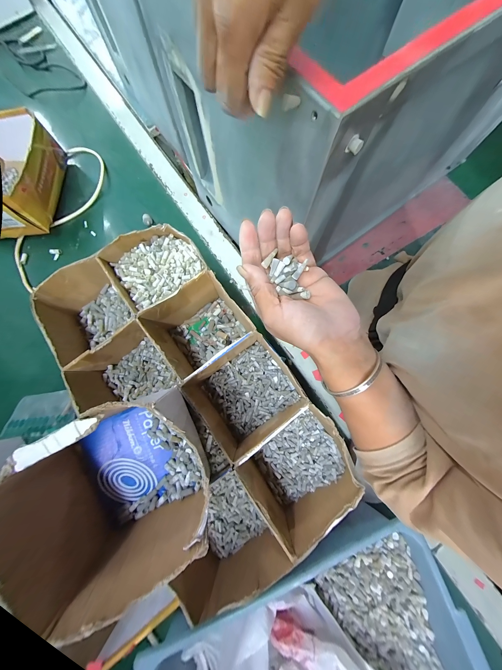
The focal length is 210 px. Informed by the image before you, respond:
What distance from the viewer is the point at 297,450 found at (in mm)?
350

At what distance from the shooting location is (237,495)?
13.50 inches

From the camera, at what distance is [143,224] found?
480 mm

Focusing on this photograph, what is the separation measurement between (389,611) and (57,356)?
1.901 ft

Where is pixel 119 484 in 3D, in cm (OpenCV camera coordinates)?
(-16.1, 18.2, 25.7)

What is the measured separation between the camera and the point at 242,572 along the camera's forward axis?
34.4 cm

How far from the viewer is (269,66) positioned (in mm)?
125

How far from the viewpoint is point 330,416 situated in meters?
0.28

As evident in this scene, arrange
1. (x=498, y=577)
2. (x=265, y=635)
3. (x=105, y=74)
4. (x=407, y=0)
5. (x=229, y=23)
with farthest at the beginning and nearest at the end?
(x=105, y=74) → (x=407, y=0) → (x=265, y=635) → (x=498, y=577) → (x=229, y=23)

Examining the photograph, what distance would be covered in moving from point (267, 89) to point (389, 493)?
33.6 cm

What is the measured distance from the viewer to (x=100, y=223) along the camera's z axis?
0.48 metres

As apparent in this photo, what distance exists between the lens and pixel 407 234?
46.6cm

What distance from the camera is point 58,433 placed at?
175 millimetres

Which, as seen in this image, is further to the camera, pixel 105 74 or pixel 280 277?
pixel 105 74

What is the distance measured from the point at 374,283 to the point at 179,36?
373mm

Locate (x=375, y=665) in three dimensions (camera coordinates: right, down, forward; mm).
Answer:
(168, 446, 284)

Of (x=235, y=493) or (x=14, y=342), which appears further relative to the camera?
(x=14, y=342)

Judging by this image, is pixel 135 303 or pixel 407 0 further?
pixel 407 0

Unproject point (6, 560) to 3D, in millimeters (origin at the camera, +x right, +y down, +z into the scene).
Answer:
(-193, 178, 166)

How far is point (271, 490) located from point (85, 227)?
0.66 meters

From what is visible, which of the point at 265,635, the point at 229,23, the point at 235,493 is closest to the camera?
the point at 229,23

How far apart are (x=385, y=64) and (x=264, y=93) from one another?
96 mm

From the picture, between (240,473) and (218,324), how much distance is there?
251 millimetres
